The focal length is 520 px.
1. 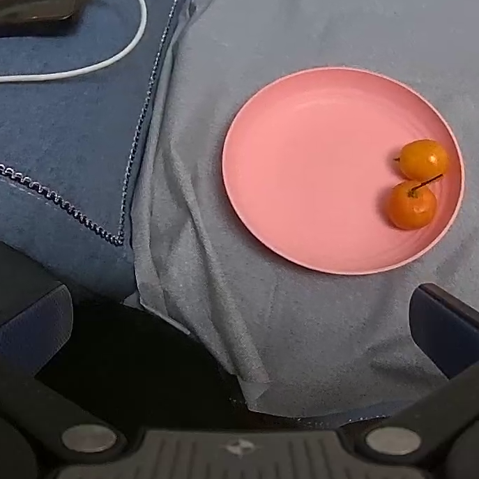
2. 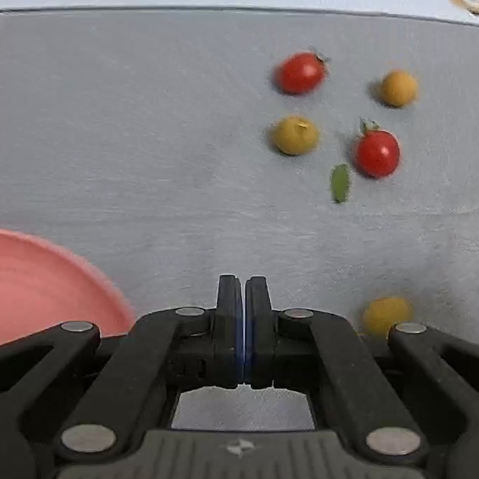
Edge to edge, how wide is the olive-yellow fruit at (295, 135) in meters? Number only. 0.029
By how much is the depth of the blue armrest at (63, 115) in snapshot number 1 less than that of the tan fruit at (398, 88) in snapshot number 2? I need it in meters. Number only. 0.063
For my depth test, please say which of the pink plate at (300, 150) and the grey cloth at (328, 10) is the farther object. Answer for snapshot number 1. grey cloth
